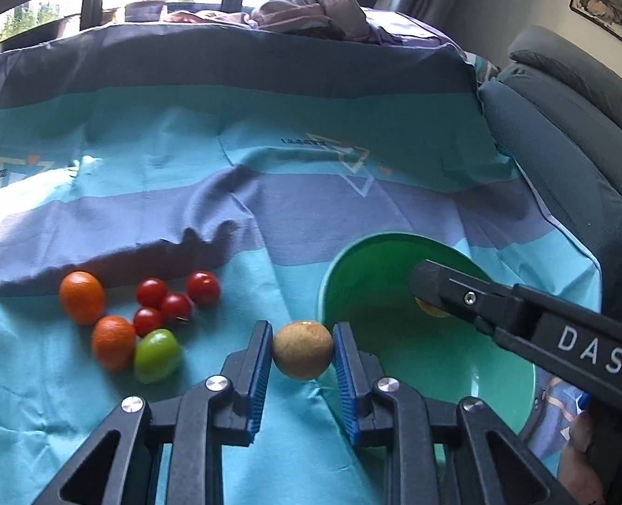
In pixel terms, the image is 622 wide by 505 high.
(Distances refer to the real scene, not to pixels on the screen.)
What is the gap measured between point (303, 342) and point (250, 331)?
12.2cm

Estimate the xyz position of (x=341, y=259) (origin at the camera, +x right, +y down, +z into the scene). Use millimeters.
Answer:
(23, 5, 212)

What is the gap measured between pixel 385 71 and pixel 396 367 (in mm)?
554

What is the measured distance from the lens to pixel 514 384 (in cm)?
17.9

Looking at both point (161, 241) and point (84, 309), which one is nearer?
point (84, 309)

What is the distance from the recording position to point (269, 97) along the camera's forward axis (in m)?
0.493

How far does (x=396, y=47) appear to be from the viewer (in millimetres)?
448

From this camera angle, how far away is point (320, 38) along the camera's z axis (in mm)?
460

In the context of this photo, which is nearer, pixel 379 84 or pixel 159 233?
pixel 159 233

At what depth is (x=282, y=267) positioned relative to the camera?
0.934ft

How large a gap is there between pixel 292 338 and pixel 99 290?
0.599ft

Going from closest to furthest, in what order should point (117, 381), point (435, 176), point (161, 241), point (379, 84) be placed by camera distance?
1. point (117, 381)
2. point (161, 241)
3. point (379, 84)
4. point (435, 176)

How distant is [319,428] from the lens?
0.548 feet

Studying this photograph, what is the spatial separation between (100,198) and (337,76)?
1.603ft

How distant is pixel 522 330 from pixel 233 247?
23.6 cm

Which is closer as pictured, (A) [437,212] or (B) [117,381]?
(B) [117,381]

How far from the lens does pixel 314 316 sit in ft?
0.840

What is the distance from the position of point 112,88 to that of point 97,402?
0.478 meters

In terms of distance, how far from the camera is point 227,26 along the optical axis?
0.410 m

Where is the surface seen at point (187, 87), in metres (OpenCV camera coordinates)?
(-0.220, -0.297, 0.411)

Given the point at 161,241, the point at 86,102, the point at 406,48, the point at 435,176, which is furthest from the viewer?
the point at 435,176

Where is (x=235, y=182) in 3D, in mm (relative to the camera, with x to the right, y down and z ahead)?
(-94, -88, 340)

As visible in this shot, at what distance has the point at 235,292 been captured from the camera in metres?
0.234
